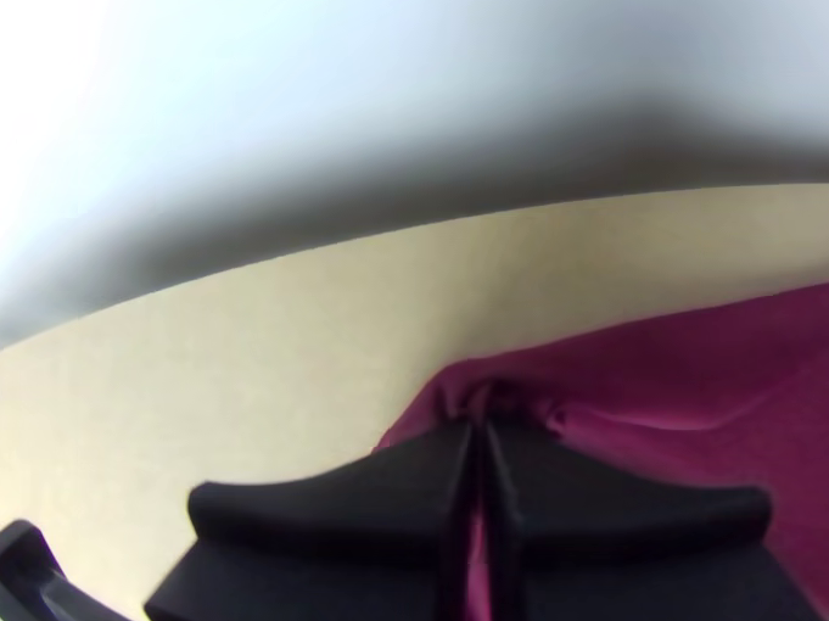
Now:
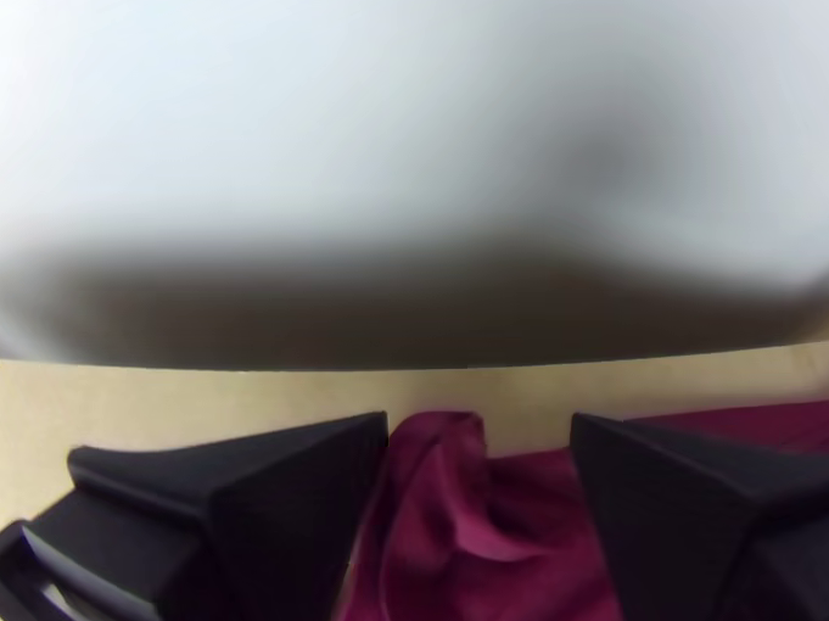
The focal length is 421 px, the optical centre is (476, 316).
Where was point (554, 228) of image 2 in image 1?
[574, 92]
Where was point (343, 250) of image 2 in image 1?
[376, 153]
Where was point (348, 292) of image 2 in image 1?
[393, 195]
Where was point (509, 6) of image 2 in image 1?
out of view
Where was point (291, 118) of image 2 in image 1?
[292, 45]
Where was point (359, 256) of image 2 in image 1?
[393, 156]
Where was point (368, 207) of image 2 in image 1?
[387, 107]
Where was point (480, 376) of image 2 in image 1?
[506, 219]
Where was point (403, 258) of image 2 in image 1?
[435, 149]
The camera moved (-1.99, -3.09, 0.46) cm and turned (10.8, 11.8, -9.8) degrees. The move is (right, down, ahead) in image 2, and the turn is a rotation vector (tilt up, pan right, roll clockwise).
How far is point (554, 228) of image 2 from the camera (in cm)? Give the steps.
Match in image 1: (574, 92)
Lens distortion: too large to triangulate
Estimated depth: about 26.3 cm
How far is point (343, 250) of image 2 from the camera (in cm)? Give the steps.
Match in image 1: (376, 153)
Lens distortion: too large to triangulate
Estimated depth: about 24.7 cm
